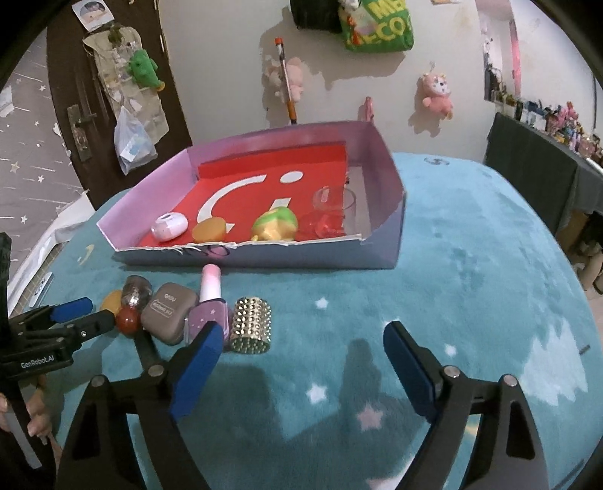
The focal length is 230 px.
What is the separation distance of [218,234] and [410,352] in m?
0.192

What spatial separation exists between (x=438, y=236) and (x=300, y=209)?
0.147m

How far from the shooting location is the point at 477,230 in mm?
186

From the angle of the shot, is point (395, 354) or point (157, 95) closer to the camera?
point (395, 354)

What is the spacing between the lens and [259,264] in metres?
0.187

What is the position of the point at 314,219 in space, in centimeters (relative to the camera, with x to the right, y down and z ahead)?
(1.3, -4.2, 23.0)

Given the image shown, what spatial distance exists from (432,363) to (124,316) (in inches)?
8.55

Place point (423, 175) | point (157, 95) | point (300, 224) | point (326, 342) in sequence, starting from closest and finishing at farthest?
point (326, 342) → point (300, 224) → point (423, 175) → point (157, 95)

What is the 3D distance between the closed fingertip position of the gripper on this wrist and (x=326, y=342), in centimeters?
2.4

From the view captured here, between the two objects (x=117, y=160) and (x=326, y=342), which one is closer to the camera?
(x=326, y=342)

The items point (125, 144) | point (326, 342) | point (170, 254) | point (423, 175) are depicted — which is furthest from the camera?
point (125, 144)

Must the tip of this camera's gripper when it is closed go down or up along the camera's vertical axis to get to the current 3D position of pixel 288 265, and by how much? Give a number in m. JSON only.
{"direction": "up", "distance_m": 0.034}

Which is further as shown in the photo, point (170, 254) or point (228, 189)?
point (228, 189)

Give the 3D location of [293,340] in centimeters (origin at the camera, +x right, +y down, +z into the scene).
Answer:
(-0.6, 5.1, 14.5)

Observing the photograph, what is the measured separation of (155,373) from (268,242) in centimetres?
11.1

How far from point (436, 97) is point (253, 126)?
99.3 centimetres

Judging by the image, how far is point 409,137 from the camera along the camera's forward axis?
3.368 ft

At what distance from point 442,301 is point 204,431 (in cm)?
18.3

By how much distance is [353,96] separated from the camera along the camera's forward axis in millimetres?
929

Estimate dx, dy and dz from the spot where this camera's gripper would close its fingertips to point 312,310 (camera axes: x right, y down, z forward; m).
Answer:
(0.007, -0.002, 0.030)

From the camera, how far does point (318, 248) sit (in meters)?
0.157

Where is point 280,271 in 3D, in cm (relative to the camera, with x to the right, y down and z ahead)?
(-1.7, 0.8, 18.9)

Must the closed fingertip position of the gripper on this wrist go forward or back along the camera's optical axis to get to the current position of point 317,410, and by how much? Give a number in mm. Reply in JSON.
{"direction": "back", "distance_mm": 19}

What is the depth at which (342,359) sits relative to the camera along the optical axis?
5.14 inches

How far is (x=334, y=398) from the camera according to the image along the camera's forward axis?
0.113 metres

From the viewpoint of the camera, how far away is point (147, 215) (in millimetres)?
273

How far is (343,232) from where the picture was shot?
21.0cm
